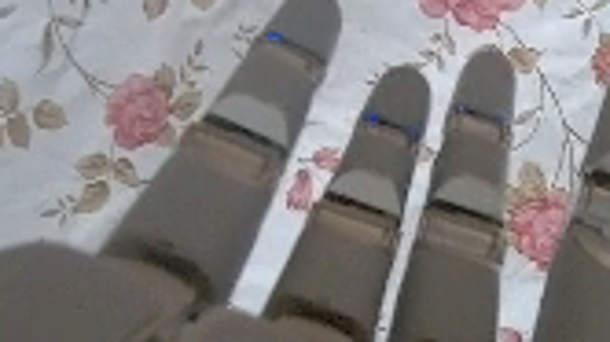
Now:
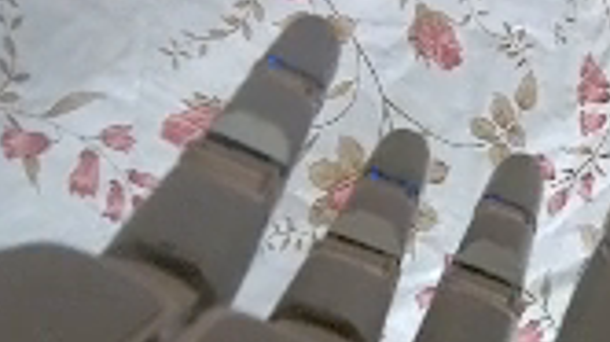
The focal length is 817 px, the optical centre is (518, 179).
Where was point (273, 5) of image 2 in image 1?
[464, 38]
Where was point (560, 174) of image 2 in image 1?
out of view
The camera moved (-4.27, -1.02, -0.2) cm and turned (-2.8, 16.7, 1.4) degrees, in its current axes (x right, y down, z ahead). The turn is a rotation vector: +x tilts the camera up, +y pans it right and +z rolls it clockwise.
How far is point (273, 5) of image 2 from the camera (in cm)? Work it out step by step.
In image 1: (464, 38)
Lens distortion: small, but non-square pixels can throw off triangulation
Estimated depth ≈ 53.9 cm
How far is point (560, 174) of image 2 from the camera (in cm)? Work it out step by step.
In image 1: out of view, so can't triangulate
Estimated depth ≈ 62.0 cm
